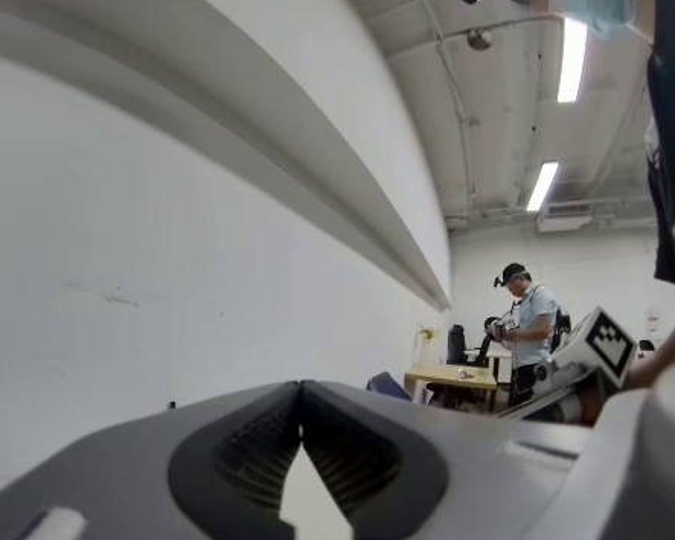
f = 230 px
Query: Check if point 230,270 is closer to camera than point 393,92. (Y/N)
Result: Y
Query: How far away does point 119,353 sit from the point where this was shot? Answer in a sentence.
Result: Point 119,353 sits about 22cm away.
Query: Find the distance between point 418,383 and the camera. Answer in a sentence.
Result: Point 418,383 sits about 190cm away.
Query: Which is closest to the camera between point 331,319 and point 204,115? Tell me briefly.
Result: point 204,115
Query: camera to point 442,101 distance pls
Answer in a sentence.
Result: I'd say 194cm.
